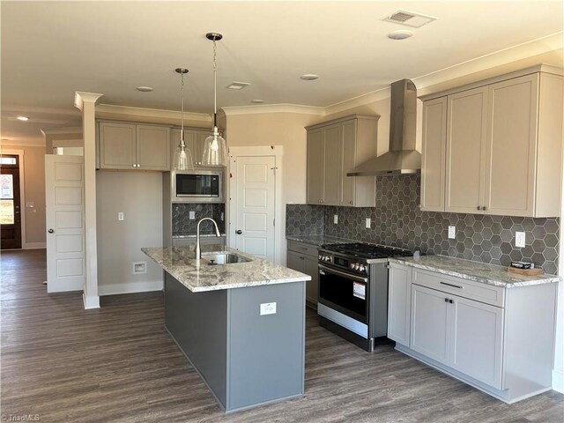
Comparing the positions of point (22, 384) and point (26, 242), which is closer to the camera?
point (22, 384)

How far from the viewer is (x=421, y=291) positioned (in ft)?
12.6

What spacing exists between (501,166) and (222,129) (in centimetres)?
409

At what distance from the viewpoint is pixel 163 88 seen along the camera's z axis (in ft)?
16.7

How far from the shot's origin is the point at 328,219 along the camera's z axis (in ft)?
20.8

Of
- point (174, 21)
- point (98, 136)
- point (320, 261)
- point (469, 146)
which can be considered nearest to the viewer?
point (174, 21)

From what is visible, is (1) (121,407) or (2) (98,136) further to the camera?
(2) (98,136)

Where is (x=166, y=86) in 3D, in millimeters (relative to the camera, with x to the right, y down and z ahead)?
(-1338, -1451, 5008)

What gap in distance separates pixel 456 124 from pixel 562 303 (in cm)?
166

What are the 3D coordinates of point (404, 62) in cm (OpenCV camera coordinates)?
(114, -138, 399)

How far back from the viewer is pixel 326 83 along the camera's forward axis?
4812 millimetres

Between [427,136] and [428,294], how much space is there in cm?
147

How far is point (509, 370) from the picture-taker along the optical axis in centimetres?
317

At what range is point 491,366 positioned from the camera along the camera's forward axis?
3223mm

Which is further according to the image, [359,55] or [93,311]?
[93,311]

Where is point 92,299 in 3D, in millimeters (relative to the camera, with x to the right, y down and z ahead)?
(-2516, 1162, 5703)

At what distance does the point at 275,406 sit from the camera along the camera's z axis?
314cm

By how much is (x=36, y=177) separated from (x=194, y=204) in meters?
7.02

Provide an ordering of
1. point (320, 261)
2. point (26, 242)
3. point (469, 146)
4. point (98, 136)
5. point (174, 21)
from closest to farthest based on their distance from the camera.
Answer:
point (174, 21), point (469, 146), point (320, 261), point (98, 136), point (26, 242)

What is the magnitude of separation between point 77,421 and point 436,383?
2724mm

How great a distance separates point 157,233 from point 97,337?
2.42 meters

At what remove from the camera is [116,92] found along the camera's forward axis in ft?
17.6

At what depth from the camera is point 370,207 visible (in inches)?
211
